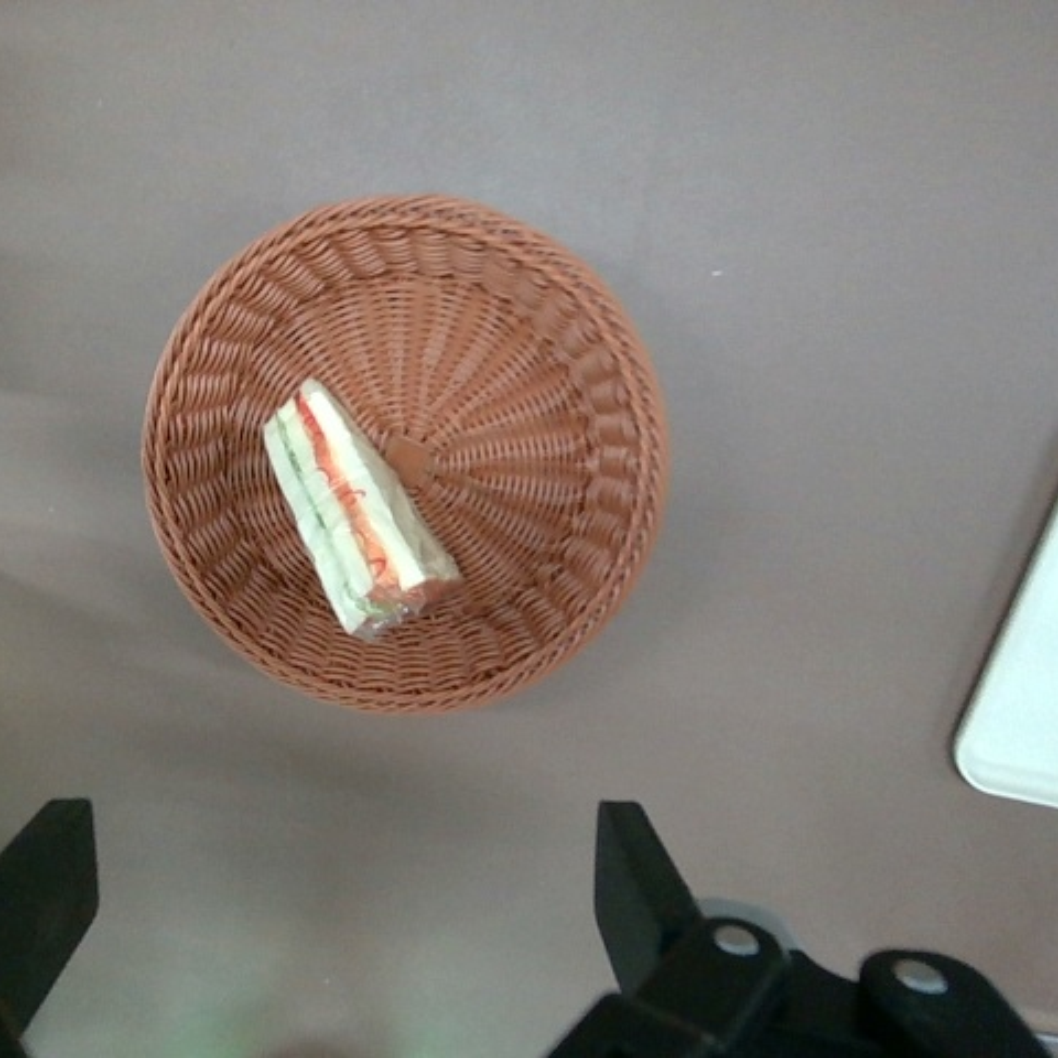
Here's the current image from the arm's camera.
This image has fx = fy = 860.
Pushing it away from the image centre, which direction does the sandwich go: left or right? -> left
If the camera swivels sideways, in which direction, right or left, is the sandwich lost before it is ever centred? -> right
